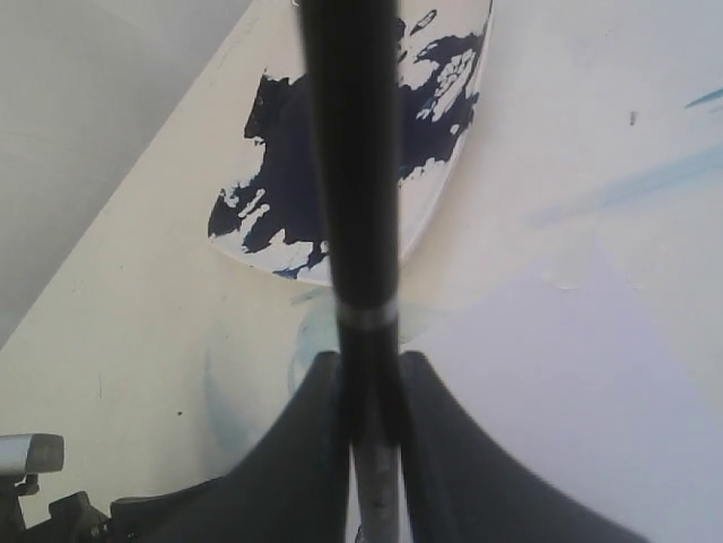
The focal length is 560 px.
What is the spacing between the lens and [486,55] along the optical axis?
307 mm

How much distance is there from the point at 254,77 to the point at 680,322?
17.50 inches

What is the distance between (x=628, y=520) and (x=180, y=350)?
0.38m

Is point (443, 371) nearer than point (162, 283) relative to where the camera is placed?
Yes

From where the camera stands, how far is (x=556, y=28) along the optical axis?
30.5 cm

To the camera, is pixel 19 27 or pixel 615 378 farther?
pixel 19 27

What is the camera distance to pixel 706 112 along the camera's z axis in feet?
0.78

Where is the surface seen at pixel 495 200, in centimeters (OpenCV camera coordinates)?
(7.2, -2.5, 29.9)

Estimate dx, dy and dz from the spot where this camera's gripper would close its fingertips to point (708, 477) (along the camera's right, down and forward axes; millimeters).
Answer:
(121, 47, 77)

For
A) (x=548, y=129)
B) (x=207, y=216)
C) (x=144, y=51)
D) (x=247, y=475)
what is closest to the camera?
(x=247, y=475)

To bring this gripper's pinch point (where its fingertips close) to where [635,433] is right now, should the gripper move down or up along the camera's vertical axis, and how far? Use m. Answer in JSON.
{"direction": "down", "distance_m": 0.038}

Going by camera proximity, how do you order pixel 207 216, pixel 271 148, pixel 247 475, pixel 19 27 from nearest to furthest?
pixel 247 475 < pixel 271 148 < pixel 207 216 < pixel 19 27

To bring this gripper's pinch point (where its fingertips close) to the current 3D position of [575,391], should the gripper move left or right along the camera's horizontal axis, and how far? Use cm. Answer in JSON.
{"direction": "right", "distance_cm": 9.0}

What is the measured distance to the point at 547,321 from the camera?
257 millimetres

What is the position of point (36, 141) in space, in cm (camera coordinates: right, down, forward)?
(-42.3, -13.8, 73.5)

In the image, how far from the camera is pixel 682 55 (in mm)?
251

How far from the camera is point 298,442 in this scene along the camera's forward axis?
8.3cm

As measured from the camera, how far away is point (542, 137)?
0.29 meters

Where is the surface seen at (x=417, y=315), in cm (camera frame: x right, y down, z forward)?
(3.2, 3.8, 31.3)

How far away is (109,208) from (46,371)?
0.719ft

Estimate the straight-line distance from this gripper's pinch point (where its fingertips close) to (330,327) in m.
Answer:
0.24

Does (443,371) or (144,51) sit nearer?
(443,371)

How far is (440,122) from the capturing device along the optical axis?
33.7 centimetres

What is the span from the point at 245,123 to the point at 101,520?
34.5 centimetres

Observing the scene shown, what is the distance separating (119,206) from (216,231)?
0.32 meters

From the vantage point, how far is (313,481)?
0.07 metres

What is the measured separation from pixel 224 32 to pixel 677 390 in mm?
647
